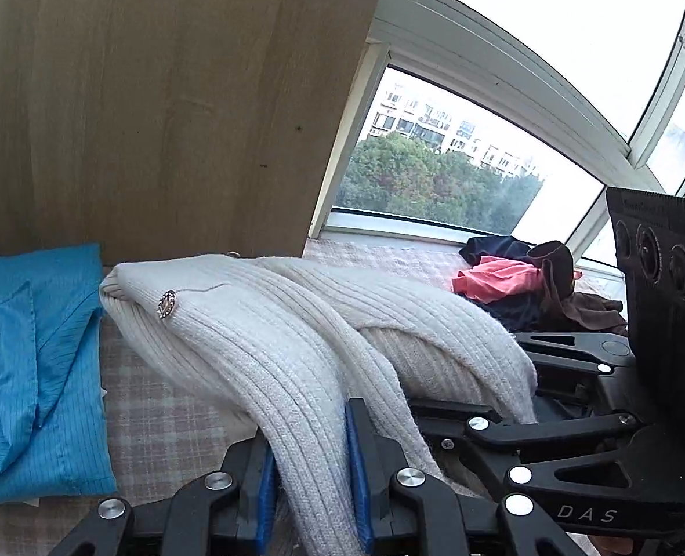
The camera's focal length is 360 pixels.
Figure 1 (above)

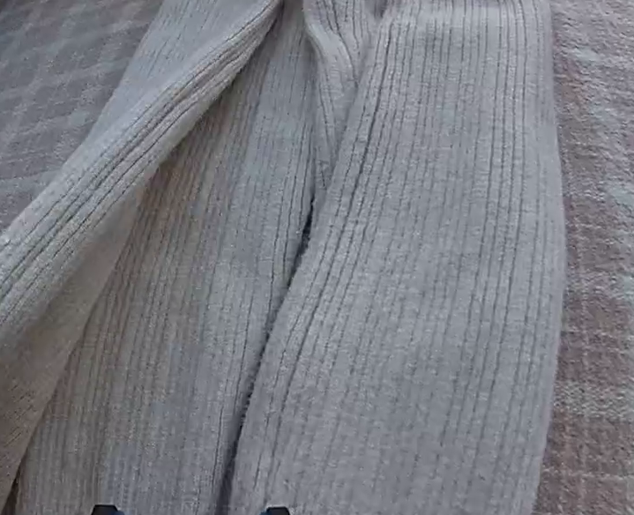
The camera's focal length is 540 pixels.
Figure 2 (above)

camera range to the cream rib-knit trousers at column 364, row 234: 16.4 cm.
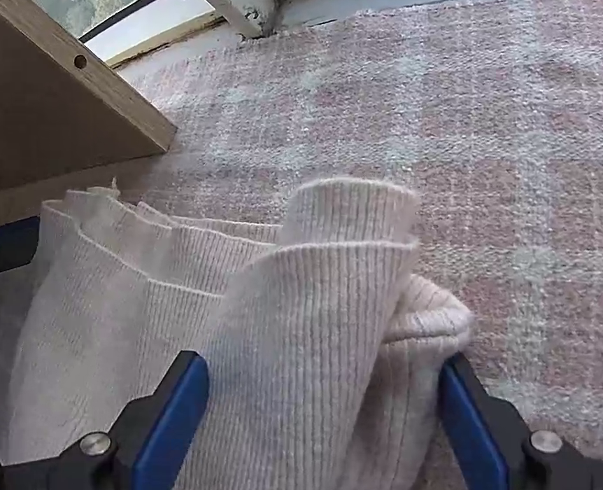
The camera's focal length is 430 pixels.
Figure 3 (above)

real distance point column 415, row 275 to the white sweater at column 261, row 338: 5.0 cm.
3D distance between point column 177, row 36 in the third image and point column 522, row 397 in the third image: 29.3 cm.
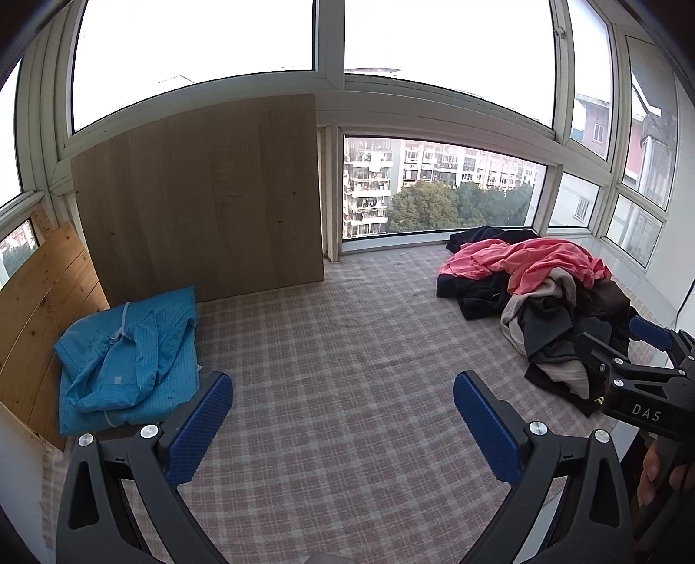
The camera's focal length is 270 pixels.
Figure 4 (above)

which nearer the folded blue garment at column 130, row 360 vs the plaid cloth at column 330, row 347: The folded blue garment.
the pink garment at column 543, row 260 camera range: 44.7 cm.
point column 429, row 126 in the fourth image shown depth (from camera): 50.2 cm.
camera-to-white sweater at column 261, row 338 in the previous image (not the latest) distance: 11.8 cm.
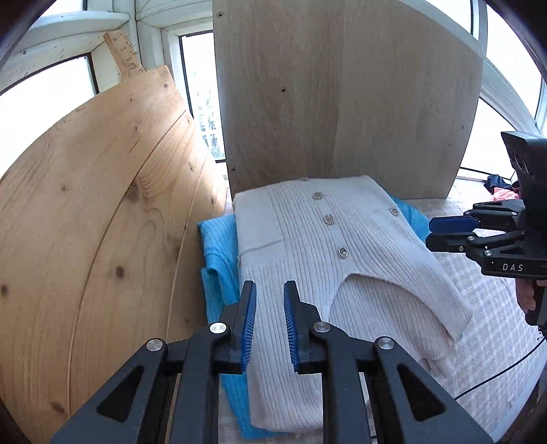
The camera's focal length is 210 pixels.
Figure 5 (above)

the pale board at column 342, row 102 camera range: 23.4 cm.
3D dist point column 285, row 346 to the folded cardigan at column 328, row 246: 8.7 cm.
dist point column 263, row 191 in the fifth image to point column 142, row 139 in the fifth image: 13.7 cm.
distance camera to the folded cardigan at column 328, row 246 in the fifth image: 17.1 cm.
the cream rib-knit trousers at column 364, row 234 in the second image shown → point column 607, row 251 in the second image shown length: 8.7 cm.
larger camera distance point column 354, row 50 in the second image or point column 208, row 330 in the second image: Point column 354, row 50 in the second image.
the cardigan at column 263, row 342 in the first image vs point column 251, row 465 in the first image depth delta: 2.5 cm.
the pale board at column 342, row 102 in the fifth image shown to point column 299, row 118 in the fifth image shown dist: 6.4 cm.
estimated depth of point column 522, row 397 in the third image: 10.8 cm.
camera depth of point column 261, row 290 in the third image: 12.4 cm.
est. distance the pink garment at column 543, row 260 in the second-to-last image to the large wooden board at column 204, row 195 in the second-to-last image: 69.2 cm.
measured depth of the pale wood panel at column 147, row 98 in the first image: 31.7 cm.
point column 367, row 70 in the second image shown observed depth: 19.3 cm.
